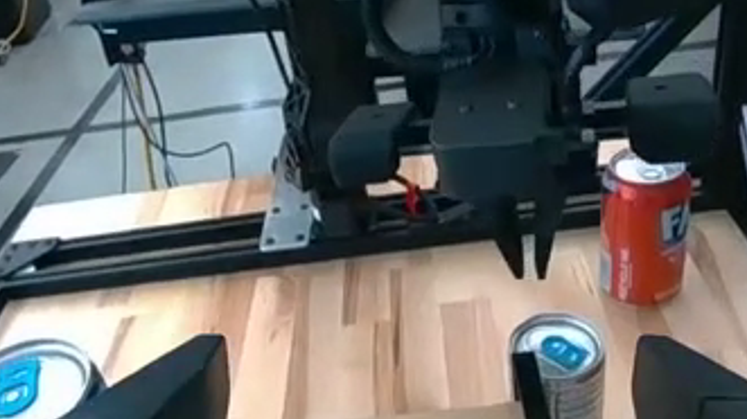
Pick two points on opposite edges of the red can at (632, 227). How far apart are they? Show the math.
Real span ≈ 6.2 cm
Endpoints: (601, 225), (686, 233)
Span in pixels = √((686 - 601)² + (233 - 225)²) = 85 px
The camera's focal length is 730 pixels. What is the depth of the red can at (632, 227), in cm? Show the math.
Distance from the camera = focal length × real span / span in pixels = 730 × 6.2 / 85 = 53.2 cm
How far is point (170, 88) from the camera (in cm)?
320.0
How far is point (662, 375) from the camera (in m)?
0.092
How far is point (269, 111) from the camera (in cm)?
285.7
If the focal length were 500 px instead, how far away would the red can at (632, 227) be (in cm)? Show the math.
Distance from the camera = focal length × real span / span in pixels = 500 × 6.2 / 85 = 36.5 cm
